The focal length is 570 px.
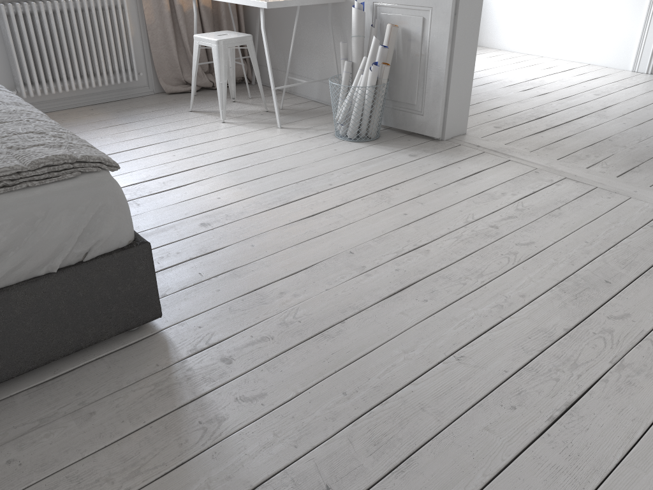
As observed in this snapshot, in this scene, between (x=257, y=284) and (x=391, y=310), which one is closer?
(x=391, y=310)

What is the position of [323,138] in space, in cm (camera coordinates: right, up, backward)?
(-2, 67, -359)

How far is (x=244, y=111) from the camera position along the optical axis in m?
4.11

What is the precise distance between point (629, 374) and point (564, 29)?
5.09 m

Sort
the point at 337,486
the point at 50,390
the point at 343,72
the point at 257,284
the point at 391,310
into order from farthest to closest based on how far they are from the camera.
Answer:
the point at 343,72
the point at 257,284
the point at 391,310
the point at 50,390
the point at 337,486

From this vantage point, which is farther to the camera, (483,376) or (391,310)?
(391,310)

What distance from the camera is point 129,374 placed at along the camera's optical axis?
5.45 ft

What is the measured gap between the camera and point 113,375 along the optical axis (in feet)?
5.44

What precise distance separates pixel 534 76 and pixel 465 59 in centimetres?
213

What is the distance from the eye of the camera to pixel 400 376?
166 cm

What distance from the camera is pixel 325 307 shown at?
6.41 feet

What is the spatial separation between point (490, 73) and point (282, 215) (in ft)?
11.6

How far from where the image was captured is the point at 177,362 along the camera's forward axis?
1712 mm

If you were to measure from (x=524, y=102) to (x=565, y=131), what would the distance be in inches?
28.2

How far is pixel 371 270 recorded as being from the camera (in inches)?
85.8

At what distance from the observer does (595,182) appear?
2.97m

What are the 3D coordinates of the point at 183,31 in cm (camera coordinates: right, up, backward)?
(-110, 162, -434)

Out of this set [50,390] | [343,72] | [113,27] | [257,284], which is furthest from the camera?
[113,27]

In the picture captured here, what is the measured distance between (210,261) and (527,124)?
8.61ft

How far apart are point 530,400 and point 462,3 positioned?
7.94 feet

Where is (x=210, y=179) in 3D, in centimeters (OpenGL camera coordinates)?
(-61, 33, -298)

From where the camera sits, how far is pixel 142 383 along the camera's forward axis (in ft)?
5.33

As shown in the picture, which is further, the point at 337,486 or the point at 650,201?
the point at 650,201
